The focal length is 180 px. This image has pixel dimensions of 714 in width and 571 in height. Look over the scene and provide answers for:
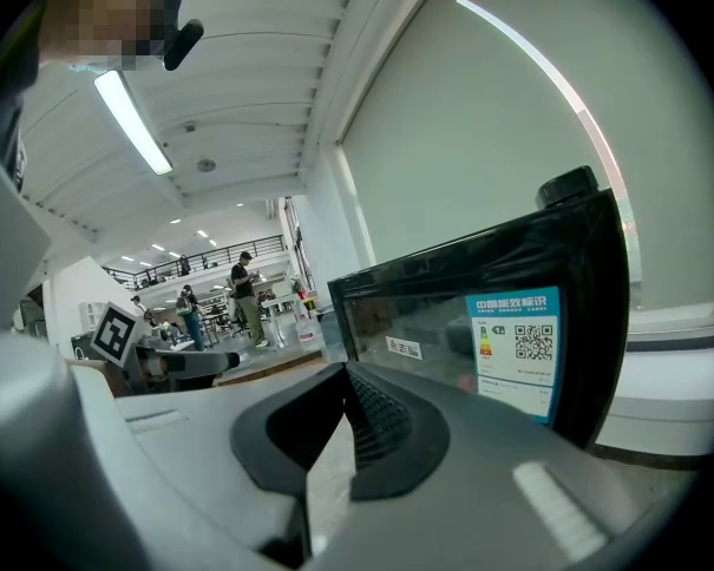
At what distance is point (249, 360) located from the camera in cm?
250.7

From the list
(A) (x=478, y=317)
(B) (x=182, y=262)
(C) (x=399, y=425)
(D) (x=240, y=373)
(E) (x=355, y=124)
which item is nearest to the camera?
(C) (x=399, y=425)

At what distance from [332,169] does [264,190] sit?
1.492 metres

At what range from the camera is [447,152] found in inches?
35.47

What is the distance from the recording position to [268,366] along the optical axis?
2237 millimetres

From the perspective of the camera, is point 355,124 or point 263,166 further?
point 263,166

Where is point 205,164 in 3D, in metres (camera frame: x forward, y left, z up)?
(1.368, 1.695, 1.357)

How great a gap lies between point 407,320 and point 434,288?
60mm

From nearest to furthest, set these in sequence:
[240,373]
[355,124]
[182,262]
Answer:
1. [355,124]
2. [240,373]
3. [182,262]

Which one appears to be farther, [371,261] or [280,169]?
[280,169]

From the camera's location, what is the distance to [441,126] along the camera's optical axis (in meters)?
0.845

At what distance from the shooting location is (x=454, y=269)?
14.8 cm

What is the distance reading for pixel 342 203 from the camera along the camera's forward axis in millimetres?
1845

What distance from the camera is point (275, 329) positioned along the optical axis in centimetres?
301.4

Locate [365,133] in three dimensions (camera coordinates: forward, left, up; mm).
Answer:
(1459, -103, 1522)

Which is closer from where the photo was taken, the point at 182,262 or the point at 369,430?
the point at 369,430

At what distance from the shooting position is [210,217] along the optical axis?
12.147 feet

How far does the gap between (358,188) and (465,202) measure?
1.257 meters

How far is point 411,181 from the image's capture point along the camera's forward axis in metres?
1.228

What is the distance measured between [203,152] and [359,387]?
9.603 feet

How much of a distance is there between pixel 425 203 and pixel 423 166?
26.6 centimetres

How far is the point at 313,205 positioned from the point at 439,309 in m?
2.874

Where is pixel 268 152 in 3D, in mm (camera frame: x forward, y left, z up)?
(2007, 1253, 1902)
